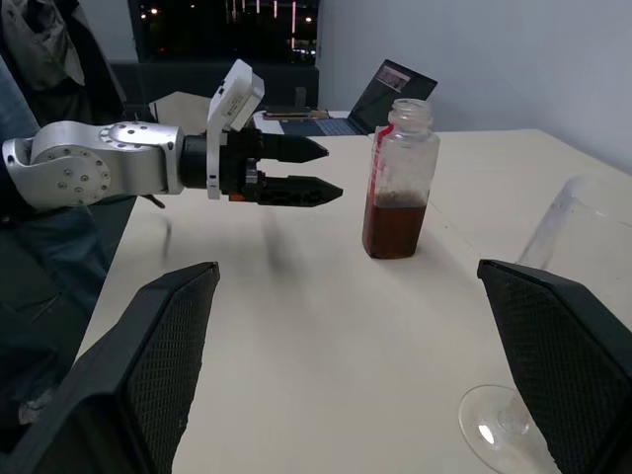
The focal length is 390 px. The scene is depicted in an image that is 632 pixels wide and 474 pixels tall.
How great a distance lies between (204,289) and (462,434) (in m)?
0.240

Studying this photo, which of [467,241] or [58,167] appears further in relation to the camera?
[467,241]

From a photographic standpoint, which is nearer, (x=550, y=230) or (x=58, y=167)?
(x=550, y=230)

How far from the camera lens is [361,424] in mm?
259

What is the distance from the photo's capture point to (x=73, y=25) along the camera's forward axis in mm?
1127

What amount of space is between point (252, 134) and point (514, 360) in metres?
0.299

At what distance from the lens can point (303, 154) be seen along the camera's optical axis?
1.304ft

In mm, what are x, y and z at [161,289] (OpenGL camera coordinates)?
(-29, -10, -76)

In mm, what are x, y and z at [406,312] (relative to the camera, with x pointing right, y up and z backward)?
(87, -67, -349)

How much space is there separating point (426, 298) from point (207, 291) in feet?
1.004

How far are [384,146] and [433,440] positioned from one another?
0.779 ft

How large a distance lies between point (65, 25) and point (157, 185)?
1.105 metres

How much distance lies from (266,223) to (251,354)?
0.636 ft

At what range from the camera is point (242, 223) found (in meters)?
0.460

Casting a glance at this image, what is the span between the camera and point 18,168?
299 millimetres

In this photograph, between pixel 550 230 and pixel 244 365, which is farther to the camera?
pixel 244 365

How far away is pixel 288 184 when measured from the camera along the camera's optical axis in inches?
13.76

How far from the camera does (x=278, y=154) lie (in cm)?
38.5

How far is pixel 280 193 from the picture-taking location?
13.81 inches

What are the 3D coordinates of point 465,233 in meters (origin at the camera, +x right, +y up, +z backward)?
(0.187, 0.006, -0.464)

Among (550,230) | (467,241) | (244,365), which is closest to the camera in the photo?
(550,230)

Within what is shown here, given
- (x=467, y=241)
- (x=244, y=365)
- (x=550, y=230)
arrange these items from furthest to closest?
(x=467, y=241) > (x=244, y=365) > (x=550, y=230)

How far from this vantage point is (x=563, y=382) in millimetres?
70
